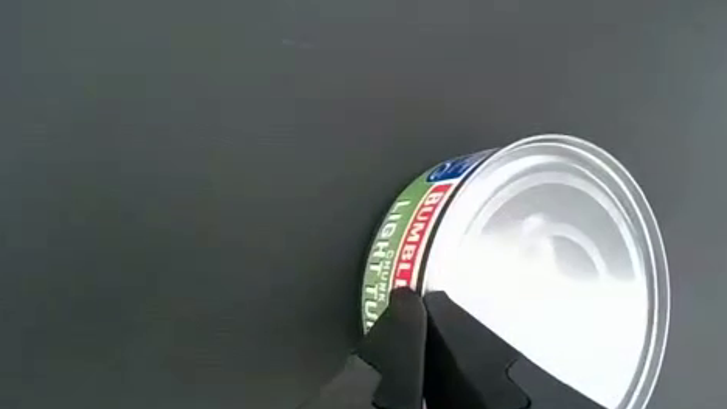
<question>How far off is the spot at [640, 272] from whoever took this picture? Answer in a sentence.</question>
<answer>It's roughly 14.1 centimeters from the lens.</answer>
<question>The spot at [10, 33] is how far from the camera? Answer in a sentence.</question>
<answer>It's about 10.2 centimeters away.</answer>
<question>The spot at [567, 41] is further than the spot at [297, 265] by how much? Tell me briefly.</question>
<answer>Looks like 4.5 centimeters.</answer>
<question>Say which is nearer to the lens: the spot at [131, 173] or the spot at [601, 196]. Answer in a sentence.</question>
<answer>The spot at [131, 173] is the nearer one.</answer>
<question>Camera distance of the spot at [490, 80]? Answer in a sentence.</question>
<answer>I'd say 15.5 centimeters.</answer>
